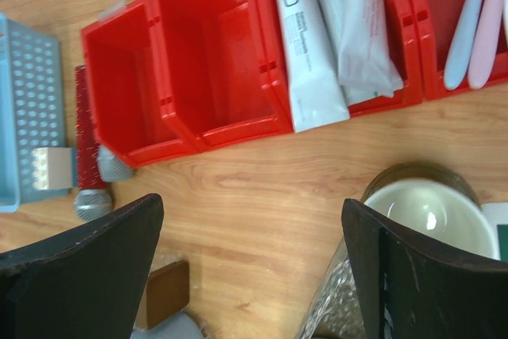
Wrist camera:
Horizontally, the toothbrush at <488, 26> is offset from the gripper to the right.
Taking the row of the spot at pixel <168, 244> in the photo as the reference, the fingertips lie above it.
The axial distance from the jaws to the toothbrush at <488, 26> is 5.8 inches.
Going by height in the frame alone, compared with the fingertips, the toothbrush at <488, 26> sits higher.
